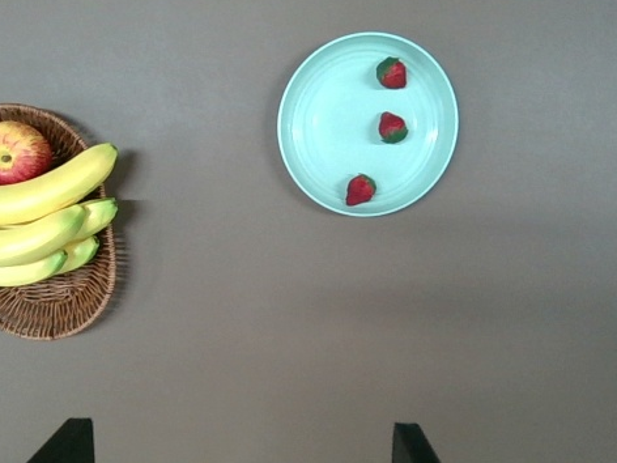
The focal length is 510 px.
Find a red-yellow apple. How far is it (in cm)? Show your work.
Pixel: (12, 151)
Edges: (2, 122), (21, 180)
Span in the image = √((21 − 2)² + (180 − 122)²) = 61 px
True span ≈ 6.3 cm
Distance = focal length × true span ÷ span in the image = 510 × 6.3 ÷ 61 = 52.7 cm
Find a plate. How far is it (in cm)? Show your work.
Pixel: (333, 101)
Edges: (367, 33), (367, 216)
Span in the image = 216 − 33 = 183 px
True span ≈ 19.8 cm
Distance = focal length × true span ÷ span in the image = 510 × 19.8 ÷ 183 = 55.2 cm
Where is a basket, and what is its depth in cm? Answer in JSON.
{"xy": [55, 308], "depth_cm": 62.5}
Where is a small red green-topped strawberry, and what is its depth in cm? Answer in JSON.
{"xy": [392, 124], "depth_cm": 55.2}
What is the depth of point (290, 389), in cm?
65.3
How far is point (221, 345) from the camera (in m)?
0.643
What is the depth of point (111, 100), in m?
0.582
